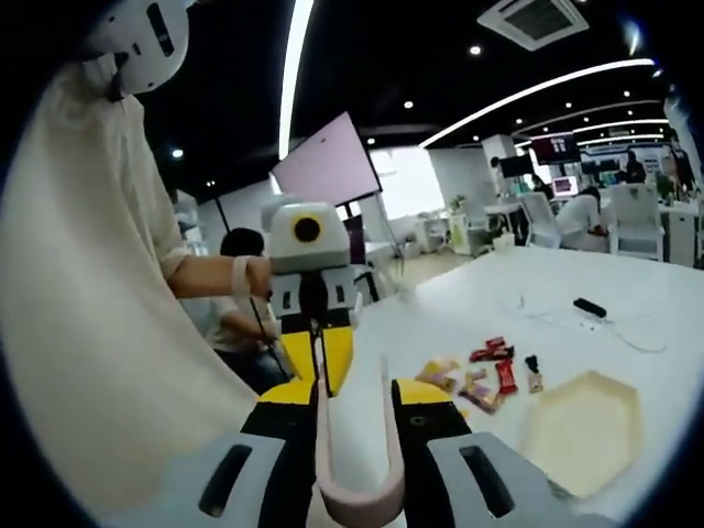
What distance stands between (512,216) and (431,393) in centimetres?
415.2

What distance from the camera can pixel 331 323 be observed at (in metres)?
0.17

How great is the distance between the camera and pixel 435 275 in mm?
3440

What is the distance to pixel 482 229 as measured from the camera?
3330 millimetres

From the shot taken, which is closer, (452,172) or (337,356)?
(337,356)

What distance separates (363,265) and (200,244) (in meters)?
2.80

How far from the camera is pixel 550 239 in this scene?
137.2cm

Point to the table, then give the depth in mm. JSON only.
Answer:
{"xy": [484, 303], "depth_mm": 626}

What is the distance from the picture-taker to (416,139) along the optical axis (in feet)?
16.18

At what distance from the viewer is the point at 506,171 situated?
10.208 feet

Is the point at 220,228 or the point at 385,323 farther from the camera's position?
the point at 220,228

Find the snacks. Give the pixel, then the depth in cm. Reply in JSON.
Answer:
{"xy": [481, 387], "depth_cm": 31.6}

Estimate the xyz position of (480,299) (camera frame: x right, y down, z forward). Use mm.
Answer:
(390, 85, 657)

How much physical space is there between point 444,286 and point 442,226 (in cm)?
409.1

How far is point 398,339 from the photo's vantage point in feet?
1.98

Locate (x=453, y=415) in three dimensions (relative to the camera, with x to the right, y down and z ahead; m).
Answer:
(0.035, 0.052, 0.068)

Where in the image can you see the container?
(583, 429)

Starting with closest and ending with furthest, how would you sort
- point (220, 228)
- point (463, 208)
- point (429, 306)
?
point (429, 306) → point (463, 208) → point (220, 228)

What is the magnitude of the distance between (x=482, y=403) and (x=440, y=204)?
5788 mm

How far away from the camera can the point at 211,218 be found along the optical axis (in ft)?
13.35
